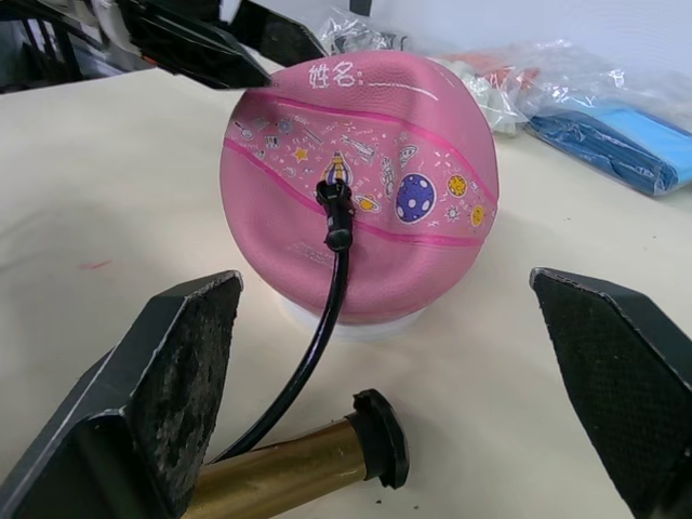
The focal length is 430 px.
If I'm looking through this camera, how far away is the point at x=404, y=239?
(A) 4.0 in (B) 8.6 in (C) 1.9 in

B

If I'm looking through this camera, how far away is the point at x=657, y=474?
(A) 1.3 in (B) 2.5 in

B

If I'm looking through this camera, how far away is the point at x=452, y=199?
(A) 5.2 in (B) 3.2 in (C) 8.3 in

C

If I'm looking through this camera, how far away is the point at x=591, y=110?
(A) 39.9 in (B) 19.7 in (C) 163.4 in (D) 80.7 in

B

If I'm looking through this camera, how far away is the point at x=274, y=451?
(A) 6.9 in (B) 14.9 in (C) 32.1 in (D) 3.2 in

A

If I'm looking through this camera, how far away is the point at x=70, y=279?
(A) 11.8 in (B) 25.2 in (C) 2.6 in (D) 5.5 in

A

